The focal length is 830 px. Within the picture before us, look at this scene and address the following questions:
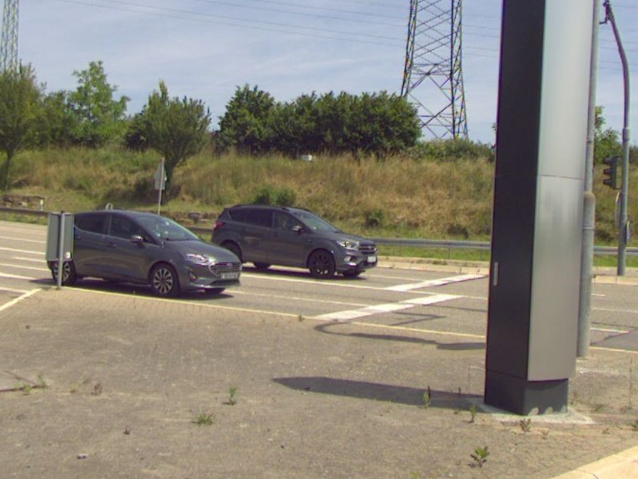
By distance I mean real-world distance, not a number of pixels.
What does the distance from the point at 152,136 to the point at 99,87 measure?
12460 millimetres

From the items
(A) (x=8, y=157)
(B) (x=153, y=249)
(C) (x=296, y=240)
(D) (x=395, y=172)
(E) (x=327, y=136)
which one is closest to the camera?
(B) (x=153, y=249)

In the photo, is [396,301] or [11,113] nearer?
[396,301]

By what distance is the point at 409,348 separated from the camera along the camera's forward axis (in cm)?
866

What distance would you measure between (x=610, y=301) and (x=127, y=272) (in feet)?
31.2

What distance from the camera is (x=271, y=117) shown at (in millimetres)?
50281

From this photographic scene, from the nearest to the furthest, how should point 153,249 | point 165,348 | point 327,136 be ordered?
point 165,348, point 153,249, point 327,136

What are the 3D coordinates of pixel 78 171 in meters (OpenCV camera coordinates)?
(-15.19, -4.12, 50.68)

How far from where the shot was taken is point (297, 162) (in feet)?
152

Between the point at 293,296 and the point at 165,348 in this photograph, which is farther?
the point at 293,296

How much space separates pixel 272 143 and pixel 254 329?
39.6 metres

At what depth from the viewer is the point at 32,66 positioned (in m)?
51.0

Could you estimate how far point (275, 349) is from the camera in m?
8.26

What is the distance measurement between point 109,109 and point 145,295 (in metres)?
45.0

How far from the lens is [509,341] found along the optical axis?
20.1 ft

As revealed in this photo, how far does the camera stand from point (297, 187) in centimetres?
4458

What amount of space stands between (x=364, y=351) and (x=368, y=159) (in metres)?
37.7

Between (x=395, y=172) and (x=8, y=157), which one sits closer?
(x=395, y=172)

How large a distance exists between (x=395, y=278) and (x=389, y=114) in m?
27.0

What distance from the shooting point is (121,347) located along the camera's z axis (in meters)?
7.85

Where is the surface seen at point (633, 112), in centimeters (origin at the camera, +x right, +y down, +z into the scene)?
(831, -330, 2321)

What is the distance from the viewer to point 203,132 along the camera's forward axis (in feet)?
149

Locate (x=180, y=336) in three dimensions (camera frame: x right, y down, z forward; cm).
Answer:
(-148, 99, 867)
